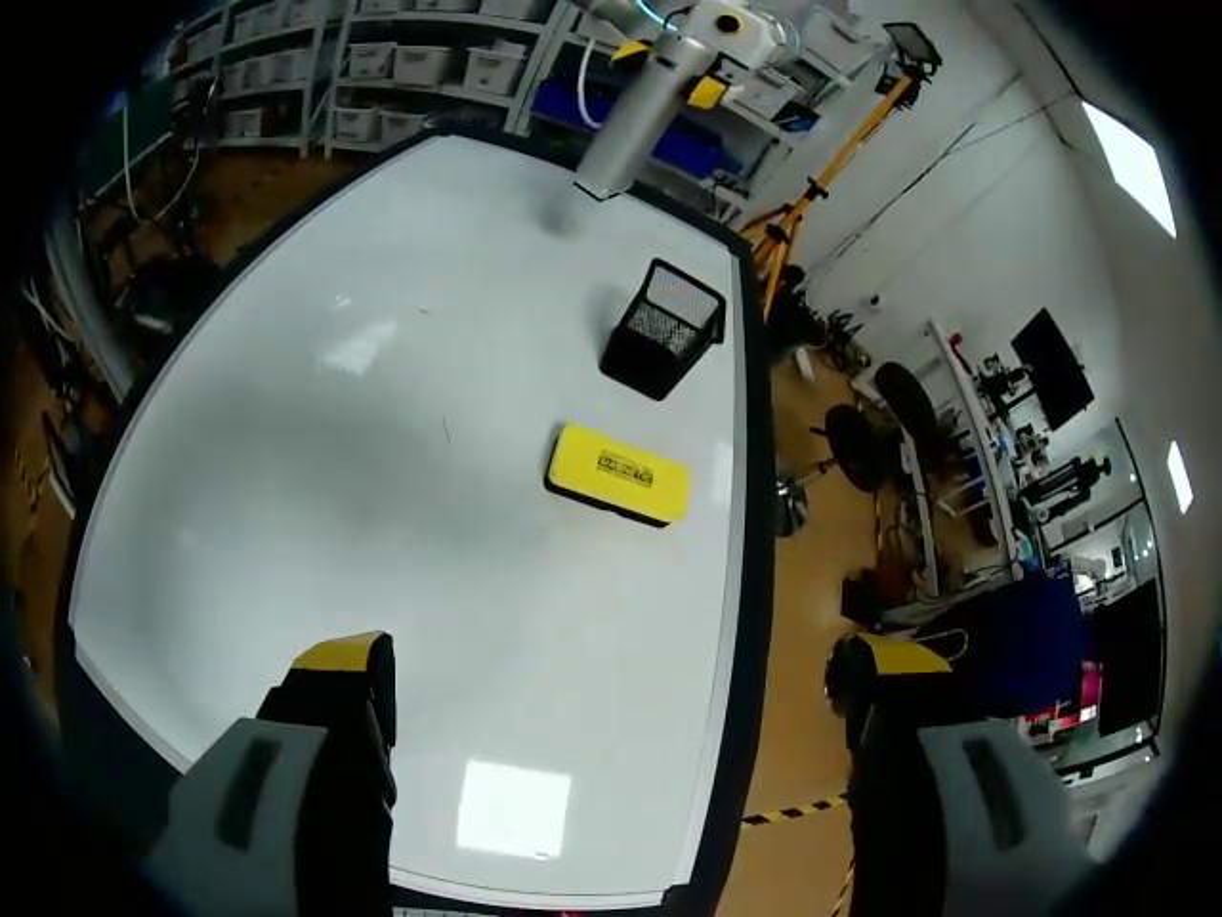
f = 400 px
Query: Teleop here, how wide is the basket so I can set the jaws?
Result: 7.0 cm
